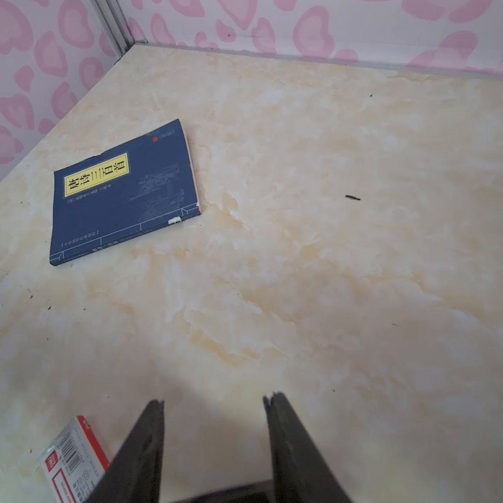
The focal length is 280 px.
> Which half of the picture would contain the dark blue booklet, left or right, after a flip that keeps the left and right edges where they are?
left
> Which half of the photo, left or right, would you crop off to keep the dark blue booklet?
right
